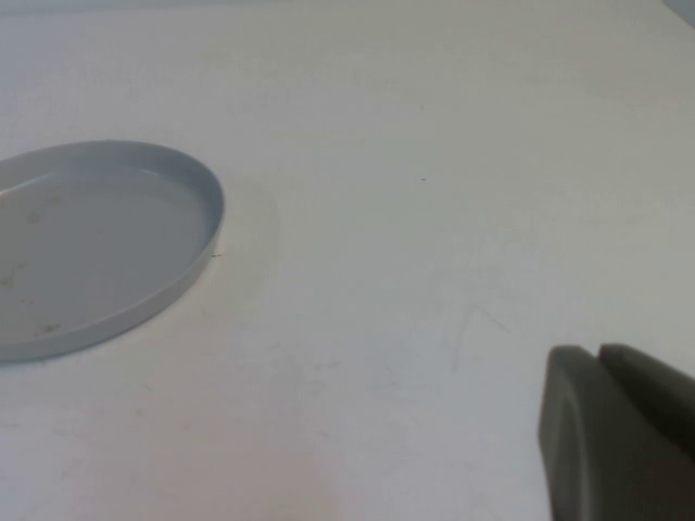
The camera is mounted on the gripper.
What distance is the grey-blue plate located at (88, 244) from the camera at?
Estimated at 387 mm.
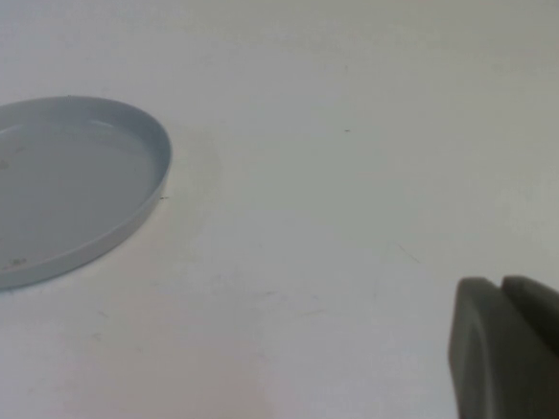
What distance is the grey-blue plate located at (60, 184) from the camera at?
Estimated at 389 mm.
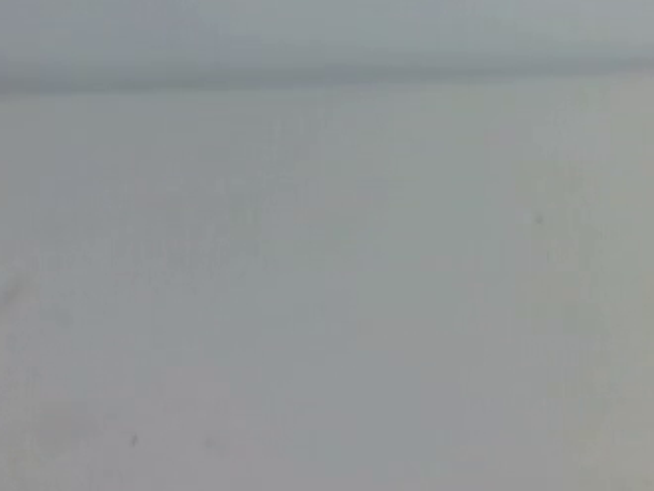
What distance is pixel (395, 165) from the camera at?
Estimated at 632 mm.
